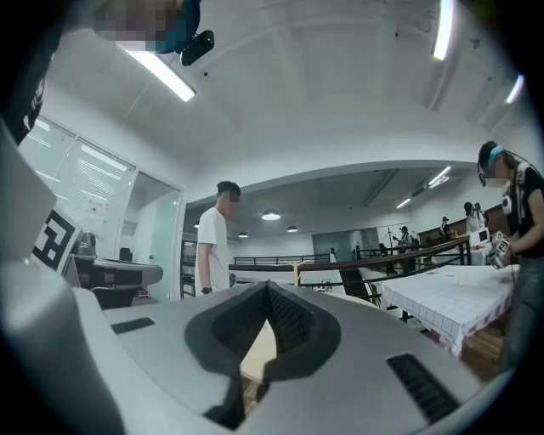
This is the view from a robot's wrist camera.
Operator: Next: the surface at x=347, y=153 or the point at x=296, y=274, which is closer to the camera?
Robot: The point at x=296, y=274.
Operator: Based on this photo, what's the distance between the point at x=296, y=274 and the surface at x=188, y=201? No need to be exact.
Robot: Straight line: 8 feet.
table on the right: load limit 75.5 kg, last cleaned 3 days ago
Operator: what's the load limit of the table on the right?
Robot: the table's load limit is 75.5 kg.
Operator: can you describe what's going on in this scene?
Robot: it's a wide, fisheye view of a big indoor room with white walls and bright ceiling lights, with a gripper's jaws at the bottom. a person in a white t-shirt stands near the middle, and someone in dark clothes with gear on their head stands at a table on the right. there are railings and a few more people further back.
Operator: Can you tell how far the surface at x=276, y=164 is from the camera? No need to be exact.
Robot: Estimated at 6 feet.
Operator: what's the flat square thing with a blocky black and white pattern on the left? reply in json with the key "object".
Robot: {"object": "fiducial marker"}
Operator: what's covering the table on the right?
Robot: a light checked tablecloth
